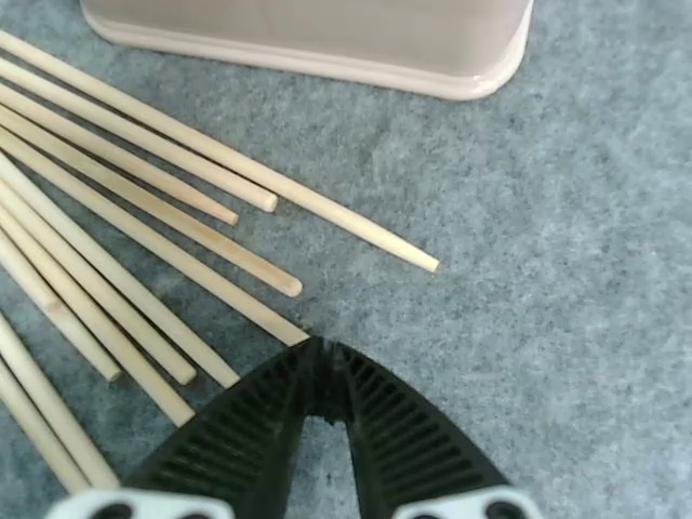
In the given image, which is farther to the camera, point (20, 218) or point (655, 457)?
point (20, 218)

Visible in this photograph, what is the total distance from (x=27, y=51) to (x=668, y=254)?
0.672 feet

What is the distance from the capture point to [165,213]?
146mm

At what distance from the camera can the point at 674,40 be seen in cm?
14.4

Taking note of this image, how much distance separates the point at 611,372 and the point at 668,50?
0.096 meters

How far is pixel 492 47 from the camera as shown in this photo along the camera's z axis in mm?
130

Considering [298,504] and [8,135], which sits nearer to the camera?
[298,504]

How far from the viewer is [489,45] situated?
0.423ft

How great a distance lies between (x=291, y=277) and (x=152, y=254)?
44 millimetres

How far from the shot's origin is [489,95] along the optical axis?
145 millimetres

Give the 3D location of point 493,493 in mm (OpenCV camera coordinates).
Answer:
(20, 36, 74)

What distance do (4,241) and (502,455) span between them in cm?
15.7

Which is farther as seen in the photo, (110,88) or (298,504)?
(110,88)

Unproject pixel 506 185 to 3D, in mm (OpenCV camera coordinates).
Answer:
(42, -22, 141)

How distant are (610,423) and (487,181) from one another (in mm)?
73

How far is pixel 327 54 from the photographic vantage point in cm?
14.5

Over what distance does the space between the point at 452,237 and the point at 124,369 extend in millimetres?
102

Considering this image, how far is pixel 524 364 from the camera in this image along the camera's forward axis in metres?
0.132

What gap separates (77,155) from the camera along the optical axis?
0.496ft

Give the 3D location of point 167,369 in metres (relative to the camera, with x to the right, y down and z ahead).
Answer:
(-0.054, 0.031, 0.138)

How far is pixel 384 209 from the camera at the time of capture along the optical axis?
142mm
